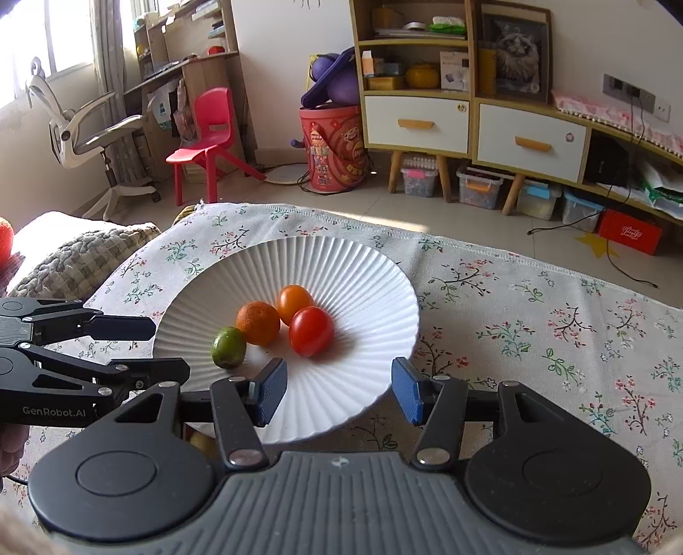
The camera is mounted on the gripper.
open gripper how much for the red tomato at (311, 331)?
3.5 cm
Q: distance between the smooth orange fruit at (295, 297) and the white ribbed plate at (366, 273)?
6.5 cm
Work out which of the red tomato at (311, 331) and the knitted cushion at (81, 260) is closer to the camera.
the red tomato
